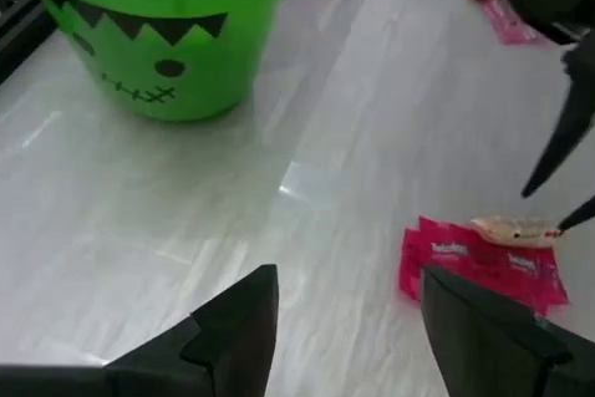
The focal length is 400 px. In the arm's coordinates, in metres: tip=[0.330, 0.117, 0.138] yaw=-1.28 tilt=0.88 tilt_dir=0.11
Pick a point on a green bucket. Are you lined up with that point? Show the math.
Green bucket: at (168, 45)
Spot straight below the gripper: (282, 371)
Offset right in the image ≈ -0.075 m
Offset up in the image ≈ 0.137 m
Image right, in the arm's axes = (cos(yaw), sin(yaw)) = (cos(-1.28), sin(-1.28)) = (0.287, -0.958)
Image up, in the arm's axes = (-sin(yaw), cos(yaw)) = (0.958, 0.287)
Move = offset right × image right + offset up × image up = -0.075 × (0.287, -0.958) + 0.137 × (0.958, 0.287) = (0.110, 0.111) m
New position = tip + move = (0.330, 0.117) + (0.110, 0.111) = (0.440, 0.228) m
Length of the move = √(0.110² + 0.111²) = 0.156 m
Lined up (within 0.02 m)? 0.156 ≥ 0.02, so no
